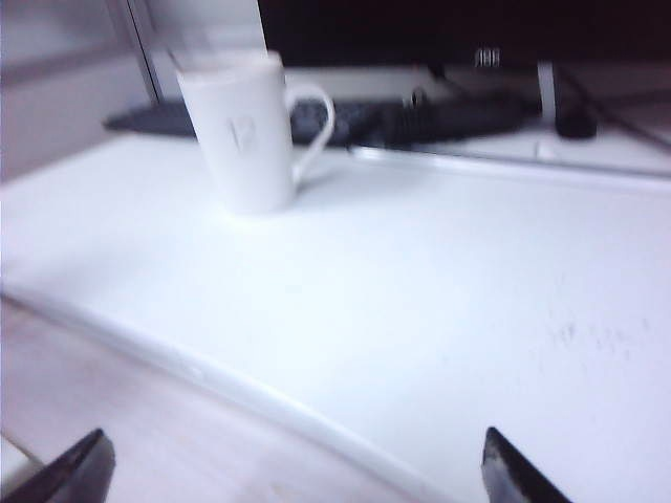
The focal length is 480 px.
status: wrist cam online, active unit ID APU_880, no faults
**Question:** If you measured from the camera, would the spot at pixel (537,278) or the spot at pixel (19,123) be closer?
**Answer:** the spot at pixel (537,278)

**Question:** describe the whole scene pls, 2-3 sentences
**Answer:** A white mug marked with the number 12 stands on a broad white surface, its handle pointing right. Behind it are a large dark panel, some dark items and what look like cables. The image is blurry and overexposed, with dark gripper tips at the lower left and lower right.

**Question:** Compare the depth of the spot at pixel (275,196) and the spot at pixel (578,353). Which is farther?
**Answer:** the spot at pixel (275,196)

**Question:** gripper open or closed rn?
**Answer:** It's open, with the two tips far apart.

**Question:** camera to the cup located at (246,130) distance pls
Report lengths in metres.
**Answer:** 0.377 metres

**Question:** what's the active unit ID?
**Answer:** The active unit ID is APU_880.

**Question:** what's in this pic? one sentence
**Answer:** A blurry, bright view of a white mug on a white surface, with dark items behind it and dark gripper tips at the bottom corners.

